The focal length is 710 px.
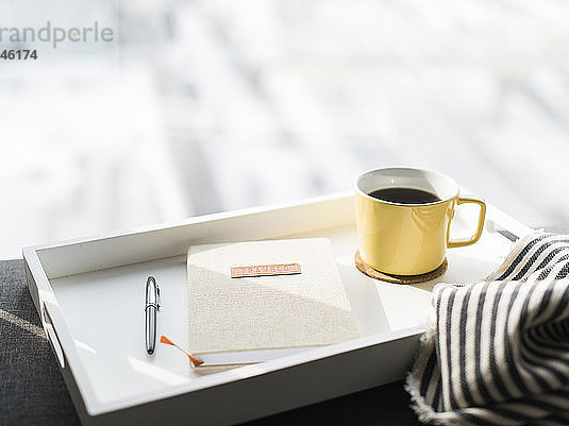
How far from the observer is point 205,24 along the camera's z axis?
2484 mm

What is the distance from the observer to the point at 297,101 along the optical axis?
6.72 ft

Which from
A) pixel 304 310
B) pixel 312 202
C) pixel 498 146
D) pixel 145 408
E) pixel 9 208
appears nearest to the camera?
pixel 145 408

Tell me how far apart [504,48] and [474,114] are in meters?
0.59

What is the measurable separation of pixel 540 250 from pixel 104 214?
957 mm

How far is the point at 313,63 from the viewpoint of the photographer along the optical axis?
2.30 m

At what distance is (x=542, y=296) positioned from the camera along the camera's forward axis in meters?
0.60

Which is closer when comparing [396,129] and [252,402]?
[252,402]

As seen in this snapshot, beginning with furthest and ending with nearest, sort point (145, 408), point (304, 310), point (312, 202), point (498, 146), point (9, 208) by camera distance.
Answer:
point (498, 146) → point (9, 208) → point (312, 202) → point (304, 310) → point (145, 408)

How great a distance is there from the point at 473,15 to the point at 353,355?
90.3 inches

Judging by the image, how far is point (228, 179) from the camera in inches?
64.0

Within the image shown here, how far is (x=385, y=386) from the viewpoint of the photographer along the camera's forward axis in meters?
0.66

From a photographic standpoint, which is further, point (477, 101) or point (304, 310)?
point (477, 101)

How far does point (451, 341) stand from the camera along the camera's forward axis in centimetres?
62

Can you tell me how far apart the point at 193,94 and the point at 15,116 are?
0.48 meters

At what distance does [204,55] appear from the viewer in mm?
2279

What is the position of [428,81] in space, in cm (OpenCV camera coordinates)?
(44, -40, 218)

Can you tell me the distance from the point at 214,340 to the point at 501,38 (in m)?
2.16

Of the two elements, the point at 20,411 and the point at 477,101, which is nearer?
the point at 20,411

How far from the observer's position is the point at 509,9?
2690mm

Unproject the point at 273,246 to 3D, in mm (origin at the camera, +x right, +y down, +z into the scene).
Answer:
(-12, 39, 814)

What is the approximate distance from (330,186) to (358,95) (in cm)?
54

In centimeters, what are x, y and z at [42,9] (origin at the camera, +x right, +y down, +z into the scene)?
(-76, -64, 224)
